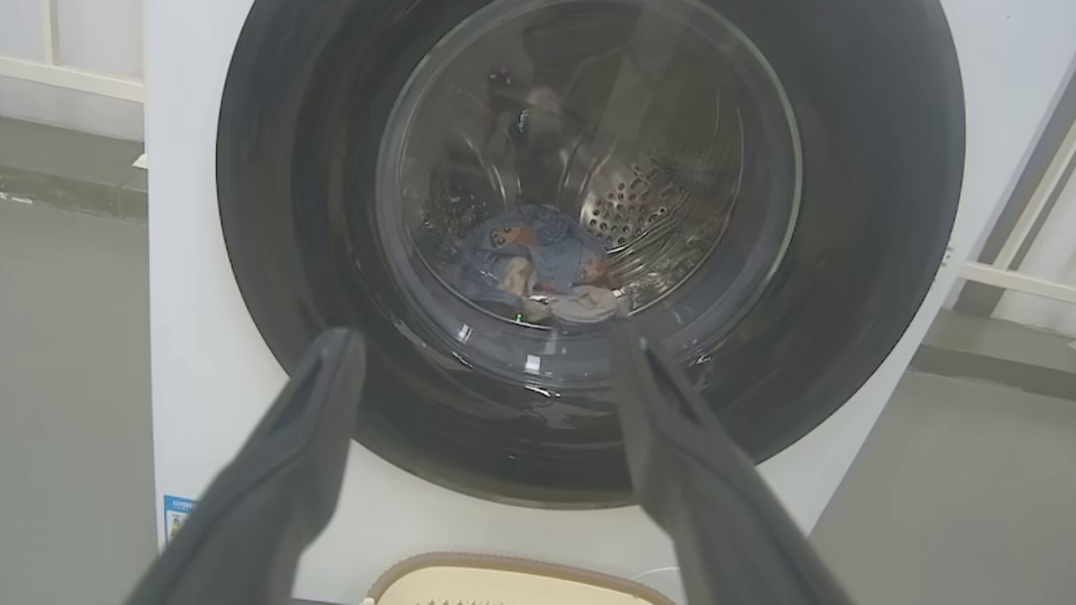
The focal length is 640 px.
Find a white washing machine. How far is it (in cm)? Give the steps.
Position in the image: (616, 40)
Edges: (150, 187), (1006, 187)
Span in the image = 1006 - 150 = 856 px
Real span ~ 59.6 cm
Depth = focal length * real span / span in the image = 640 * 59.6 / 856 = 44.6 cm
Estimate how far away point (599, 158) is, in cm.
48.8
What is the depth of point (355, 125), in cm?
41.4
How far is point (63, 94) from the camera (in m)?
1.296
